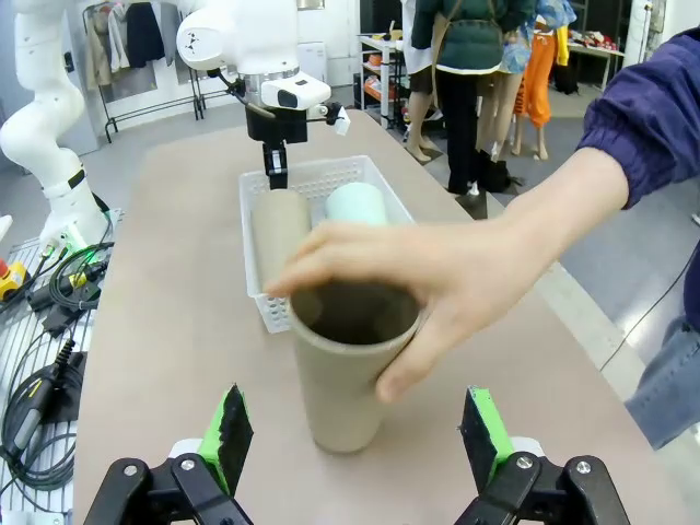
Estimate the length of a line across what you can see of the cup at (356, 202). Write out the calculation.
Actual span: about 7.4 cm
Endpoints: (327, 200), (384, 205)
Apparent span = sqrt((384 - 327)^2 + (205 - 200)^2) = 57 px
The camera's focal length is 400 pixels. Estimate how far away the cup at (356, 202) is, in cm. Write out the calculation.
Depth = focal length * actual span / apparent span = 400 * 7.4 / 57 = 51.9 cm
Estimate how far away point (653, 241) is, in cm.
190.9
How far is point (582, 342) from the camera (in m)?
1.439
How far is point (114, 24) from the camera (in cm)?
252.1
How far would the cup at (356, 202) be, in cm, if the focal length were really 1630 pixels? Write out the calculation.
Depth = focal length * actual span / apparent span = 1630 * 7.4 / 57 = 211.6 cm
